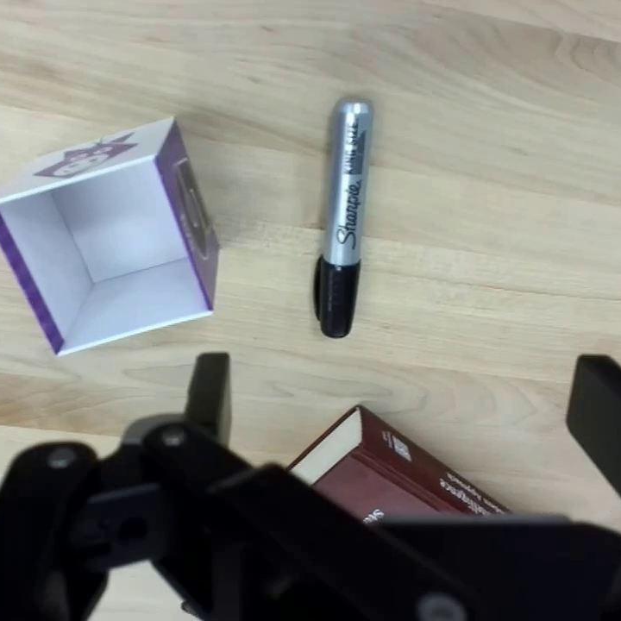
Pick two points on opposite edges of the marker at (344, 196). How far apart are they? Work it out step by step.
Real size ≈ 13.9 cm
Edge pixels: (330, 336), (355, 99)
Apparent size = √((355 - 330)² + (336 - 99)²) = 238 px
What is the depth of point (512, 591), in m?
0.08
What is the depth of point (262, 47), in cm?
32.6
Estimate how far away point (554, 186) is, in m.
0.37
